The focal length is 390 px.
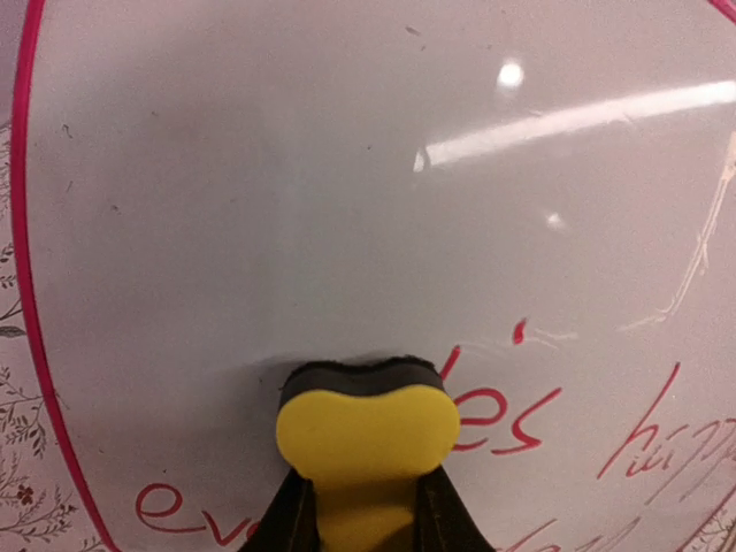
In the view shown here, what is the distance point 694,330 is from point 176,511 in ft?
0.590

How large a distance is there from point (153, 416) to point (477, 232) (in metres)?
0.096

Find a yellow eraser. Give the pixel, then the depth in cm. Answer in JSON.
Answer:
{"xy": [366, 432], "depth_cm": 7.2}

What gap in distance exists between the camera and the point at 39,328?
0.271 ft

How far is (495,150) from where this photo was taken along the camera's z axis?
79 mm

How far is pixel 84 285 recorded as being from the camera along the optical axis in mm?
80

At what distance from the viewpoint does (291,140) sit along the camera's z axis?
76mm

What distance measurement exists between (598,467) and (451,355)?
0.263 ft

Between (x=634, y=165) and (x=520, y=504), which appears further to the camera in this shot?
(x=520, y=504)

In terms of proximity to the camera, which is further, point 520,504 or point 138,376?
point 520,504

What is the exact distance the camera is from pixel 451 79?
74 mm

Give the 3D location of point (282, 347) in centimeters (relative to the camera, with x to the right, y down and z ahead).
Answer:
(-1.9, 1.8, 8.8)

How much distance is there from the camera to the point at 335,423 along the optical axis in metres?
0.071

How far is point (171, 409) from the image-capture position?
0.091 metres

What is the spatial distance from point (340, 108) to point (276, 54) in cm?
1.8

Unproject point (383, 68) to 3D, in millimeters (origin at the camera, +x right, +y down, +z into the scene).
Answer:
(4, -41, 73)

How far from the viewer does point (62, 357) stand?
0.280ft

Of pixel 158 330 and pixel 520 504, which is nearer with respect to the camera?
pixel 158 330
